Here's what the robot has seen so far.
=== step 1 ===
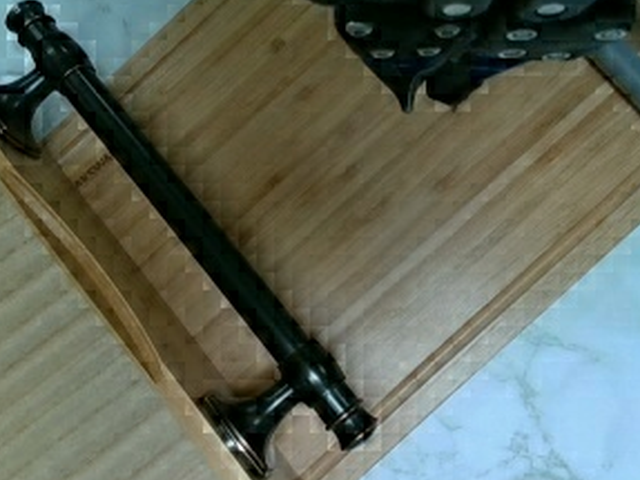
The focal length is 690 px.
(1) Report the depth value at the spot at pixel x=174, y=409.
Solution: roughly 0.334 m
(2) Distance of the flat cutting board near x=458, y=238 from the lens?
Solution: roughly 0.428 m
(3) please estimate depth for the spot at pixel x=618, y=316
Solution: roughly 0.424 m
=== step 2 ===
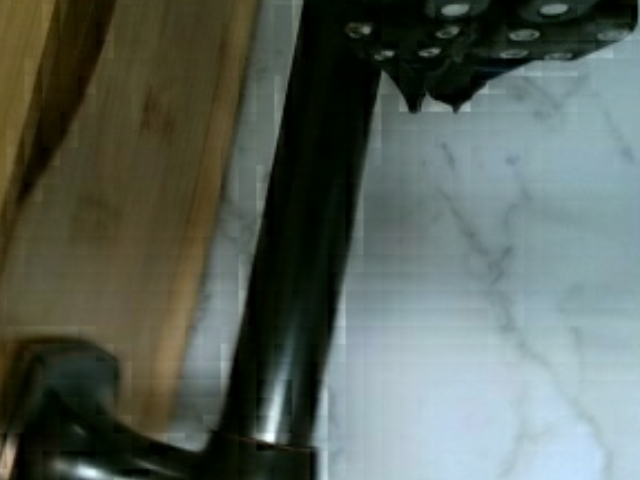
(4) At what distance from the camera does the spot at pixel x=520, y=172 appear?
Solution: roughly 0.219 m
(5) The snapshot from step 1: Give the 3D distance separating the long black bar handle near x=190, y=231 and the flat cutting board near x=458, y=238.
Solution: roughly 0.164 m
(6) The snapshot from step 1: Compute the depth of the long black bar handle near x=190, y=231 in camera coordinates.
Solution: roughly 0.381 m
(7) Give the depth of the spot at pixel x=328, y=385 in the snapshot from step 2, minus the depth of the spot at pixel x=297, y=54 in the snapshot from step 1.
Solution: -0.238 m
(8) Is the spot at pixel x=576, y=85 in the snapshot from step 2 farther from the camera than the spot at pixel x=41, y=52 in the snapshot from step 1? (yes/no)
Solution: no
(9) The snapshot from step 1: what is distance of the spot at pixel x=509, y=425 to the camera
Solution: roughly 0.422 m
